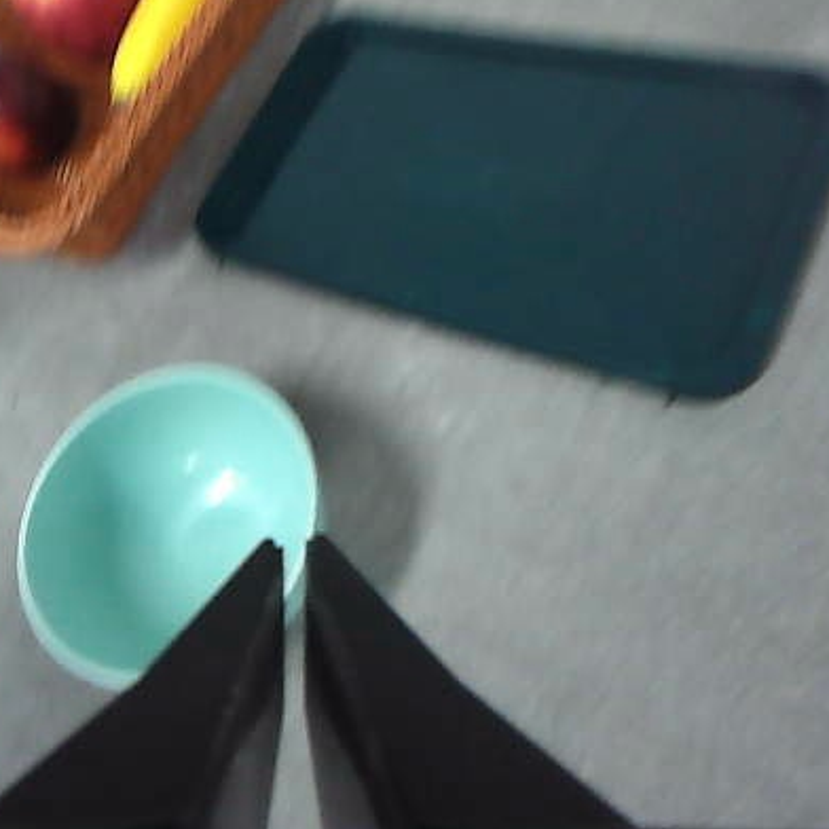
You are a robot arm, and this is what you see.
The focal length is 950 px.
<question>What forward distance along the approach axis separates the fingertips from the brown wicker basket at (72, 201)?</question>
<answer>12.9 in</answer>
<question>From the jaws, how far left or right is the brown wicker basket at (72, 201)?</question>
<answer>Left 3.9 in</answer>
<question>So if I just push forward from here, do I pass within 2 in of the flat dark tray at (538, 195)? Yes or no?</question>
<answer>No</answer>
<question>Which direction, left or right, aligns the end effector with the teal bowl at (163, 517)?</question>
<answer>Left</answer>
<question>Give the sideways, vertical and forward/back distances from the fingertips to the plum at (9, 113).</question>
<answer>Left 5.7 in, up 0.1 in, forward 15.8 in</answer>
